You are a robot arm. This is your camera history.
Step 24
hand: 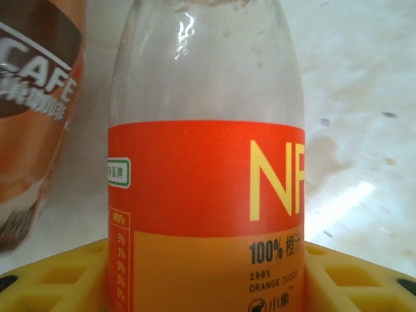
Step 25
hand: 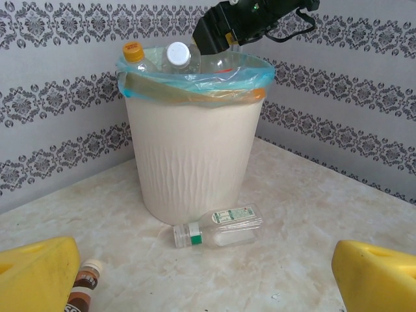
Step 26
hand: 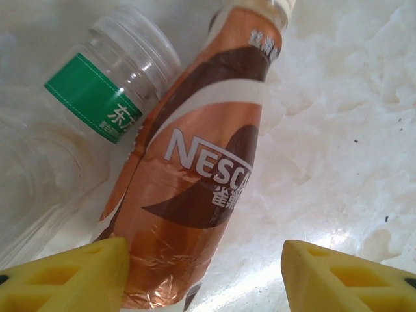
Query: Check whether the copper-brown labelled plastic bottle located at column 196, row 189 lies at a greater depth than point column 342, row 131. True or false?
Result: false
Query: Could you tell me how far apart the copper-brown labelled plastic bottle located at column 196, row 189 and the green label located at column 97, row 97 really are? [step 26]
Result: 5.1 centimetres
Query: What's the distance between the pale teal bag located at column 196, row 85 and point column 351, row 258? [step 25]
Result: 28.7 centimetres
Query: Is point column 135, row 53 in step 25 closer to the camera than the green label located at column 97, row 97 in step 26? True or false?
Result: false
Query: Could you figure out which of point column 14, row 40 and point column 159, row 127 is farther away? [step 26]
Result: point column 14, row 40
